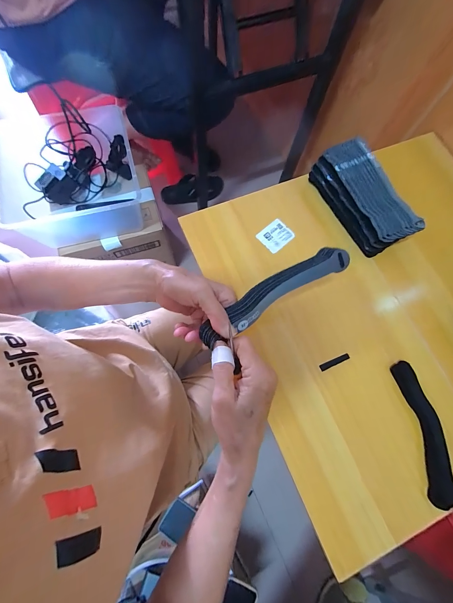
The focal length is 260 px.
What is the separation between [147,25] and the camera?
52.8cm

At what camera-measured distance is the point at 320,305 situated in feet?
1.45

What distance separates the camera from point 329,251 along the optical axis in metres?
0.31

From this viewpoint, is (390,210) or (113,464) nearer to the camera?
(113,464)

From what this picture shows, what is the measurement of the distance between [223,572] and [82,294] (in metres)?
0.32

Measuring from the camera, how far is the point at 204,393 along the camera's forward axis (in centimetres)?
47.8

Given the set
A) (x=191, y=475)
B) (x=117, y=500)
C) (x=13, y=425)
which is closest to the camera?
(x=13, y=425)

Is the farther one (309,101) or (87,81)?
(309,101)

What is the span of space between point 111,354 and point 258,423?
0.798ft

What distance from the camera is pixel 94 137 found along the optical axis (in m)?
0.67

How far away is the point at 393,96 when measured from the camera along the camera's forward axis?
2.094 ft

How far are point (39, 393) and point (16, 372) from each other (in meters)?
0.02

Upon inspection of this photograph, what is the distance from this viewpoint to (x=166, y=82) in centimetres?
60.9

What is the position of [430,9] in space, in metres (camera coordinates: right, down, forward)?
(0.400, -0.574, 0.504)

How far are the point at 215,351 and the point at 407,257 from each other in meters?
0.44

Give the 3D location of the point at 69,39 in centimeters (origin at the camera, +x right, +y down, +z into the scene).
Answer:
(-32.6, -54.6, 53.5)

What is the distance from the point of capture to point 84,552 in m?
0.18

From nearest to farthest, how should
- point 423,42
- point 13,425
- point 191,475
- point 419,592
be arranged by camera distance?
point 13,425, point 191,475, point 423,42, point 419,592

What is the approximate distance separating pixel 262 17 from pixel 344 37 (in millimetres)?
218

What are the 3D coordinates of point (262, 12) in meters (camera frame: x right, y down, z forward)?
(0.075, -0.606, 0.538)

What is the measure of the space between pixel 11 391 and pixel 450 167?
84.1 centimetres

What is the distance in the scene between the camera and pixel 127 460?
24.3 cm

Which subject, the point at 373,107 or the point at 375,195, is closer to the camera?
the point at 375,195
